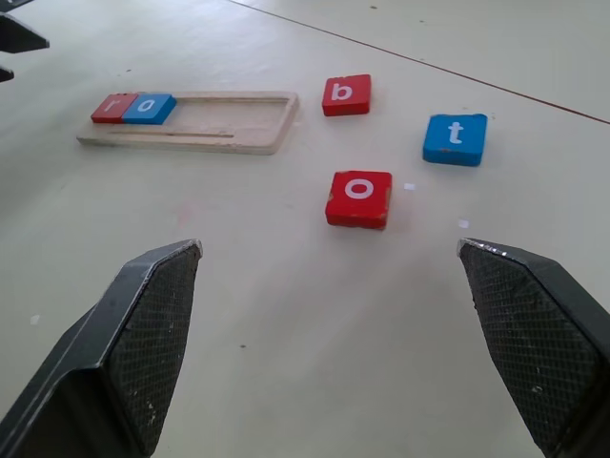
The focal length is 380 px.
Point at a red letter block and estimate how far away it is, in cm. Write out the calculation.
Pixel: (358, 199)
Endpoints: (329, 196), (389, 201)
Apparent span = sqrt((389 - 329)^2 + (201 - 196)^2) = 60 px
Physical span ≈ 2.9 cm
Depth = focal length * physical span / apparent span = 380 * 2.9 / 60 = 18.4 cm
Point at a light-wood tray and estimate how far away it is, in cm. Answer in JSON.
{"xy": [244, 123], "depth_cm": 25.1}
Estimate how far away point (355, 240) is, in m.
0.176
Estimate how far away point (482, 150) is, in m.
0.182
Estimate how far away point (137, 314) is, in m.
0.064
